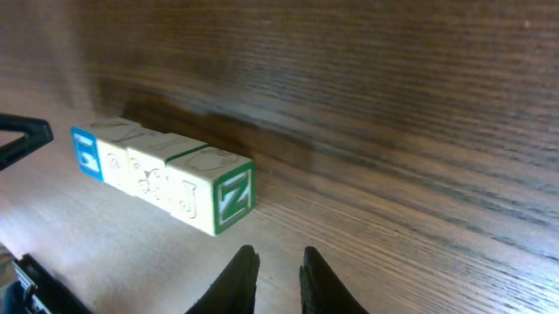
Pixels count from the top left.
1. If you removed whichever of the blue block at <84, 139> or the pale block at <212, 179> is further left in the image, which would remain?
The pale block
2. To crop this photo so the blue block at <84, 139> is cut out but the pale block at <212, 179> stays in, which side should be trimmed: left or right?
Left
